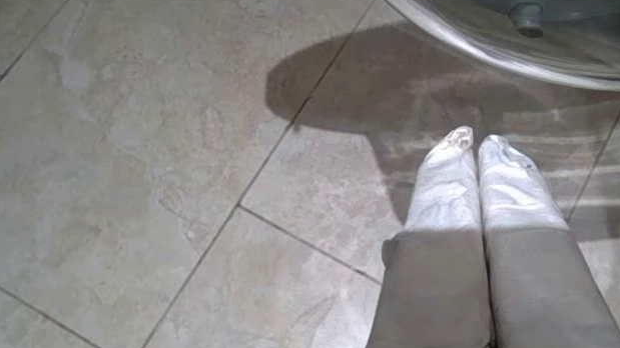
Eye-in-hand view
Input: What distance is point [302, 175] from the camera at? No need to be exact. Say it as you would aloud.
Output: seventy-eight centimetres
Input: What distance is point [502, 97] from the camera at? No need to be exact. Say it as you would aloud.
Output: seventy-eight centimetres
Input: What distance is point [107, 233] from the camera at? No need to be exact. Say it as you would aloud.
Output: seventy-eight centimetres
Input: What distance is point [612, 211] from the camera at? No need to be exact. Say it as you would aloud.
Output: seventy-one centimetres
Input: What distance is point [581, 181] from the camera at? No need to be exact. Say it as you would aloud.
Output: seventy-three centimetres
